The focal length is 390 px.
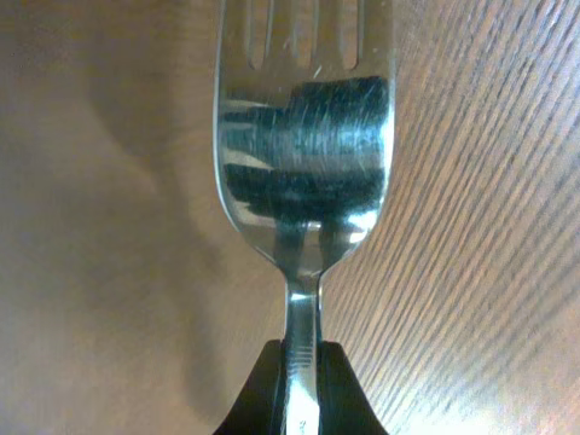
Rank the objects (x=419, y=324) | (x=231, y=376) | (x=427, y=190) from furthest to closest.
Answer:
(x=231, y=376), (x=419, y=324), (x=427, y=190)

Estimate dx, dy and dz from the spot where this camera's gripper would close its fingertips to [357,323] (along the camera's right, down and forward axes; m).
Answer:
(0.023, 0.006, 0.056)

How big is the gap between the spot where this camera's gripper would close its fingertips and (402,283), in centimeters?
6.1

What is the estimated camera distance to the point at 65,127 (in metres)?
0.134

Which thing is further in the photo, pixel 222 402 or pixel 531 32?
pixel 222 402

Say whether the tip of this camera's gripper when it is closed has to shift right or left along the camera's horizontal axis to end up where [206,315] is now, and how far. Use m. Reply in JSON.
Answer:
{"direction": "left", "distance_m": 0.036}

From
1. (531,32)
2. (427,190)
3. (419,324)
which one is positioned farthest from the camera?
(419,324)

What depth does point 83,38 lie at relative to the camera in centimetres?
12.0

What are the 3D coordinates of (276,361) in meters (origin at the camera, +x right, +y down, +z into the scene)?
(-0.003, 0.029, 0.079)

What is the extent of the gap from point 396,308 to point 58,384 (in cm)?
16.6

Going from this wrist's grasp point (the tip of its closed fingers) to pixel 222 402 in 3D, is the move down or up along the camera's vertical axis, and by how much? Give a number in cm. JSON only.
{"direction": "down", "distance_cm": 5.1}

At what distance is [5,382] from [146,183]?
143mm

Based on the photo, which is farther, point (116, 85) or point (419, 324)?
point (419, 324)

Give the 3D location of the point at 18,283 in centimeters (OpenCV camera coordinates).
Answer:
(-11.4, 2.8, 16.7)

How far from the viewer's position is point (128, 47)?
0.119 metres

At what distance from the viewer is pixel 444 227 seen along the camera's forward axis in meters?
0.130

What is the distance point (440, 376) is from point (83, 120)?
163mm

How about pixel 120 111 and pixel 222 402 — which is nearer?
pixel 120 111

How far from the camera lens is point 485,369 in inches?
5.98

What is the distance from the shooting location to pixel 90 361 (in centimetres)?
18.1

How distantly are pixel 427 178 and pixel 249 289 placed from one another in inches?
3.02

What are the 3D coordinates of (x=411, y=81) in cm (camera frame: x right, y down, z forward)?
(3.5, -3.9, 11.2)

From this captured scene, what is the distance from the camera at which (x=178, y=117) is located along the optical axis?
12.7 cm

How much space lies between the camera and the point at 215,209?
139mm

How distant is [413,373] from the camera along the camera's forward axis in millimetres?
158

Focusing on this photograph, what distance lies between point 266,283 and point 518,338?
0.097 meters

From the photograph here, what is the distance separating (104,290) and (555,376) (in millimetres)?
183
